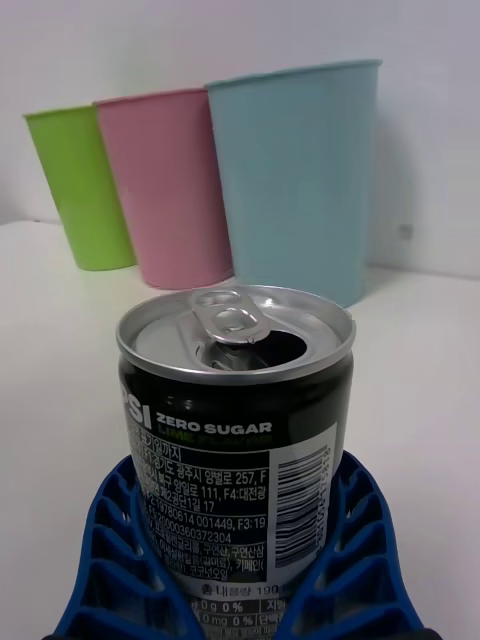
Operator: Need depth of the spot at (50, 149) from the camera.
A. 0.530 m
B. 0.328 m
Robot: A
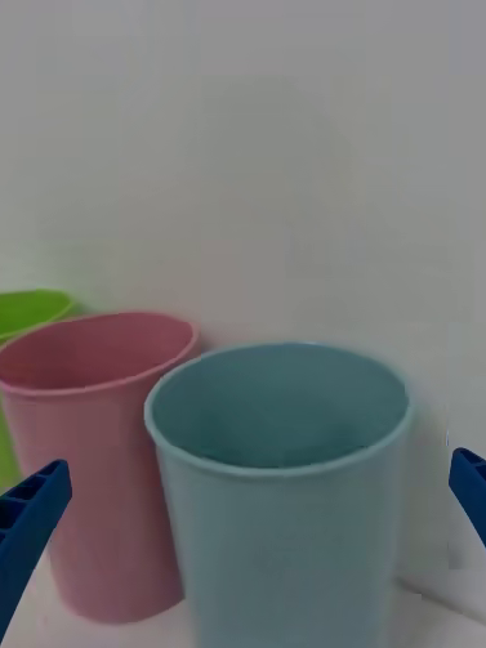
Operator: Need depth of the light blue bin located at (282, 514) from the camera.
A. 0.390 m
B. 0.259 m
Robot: B
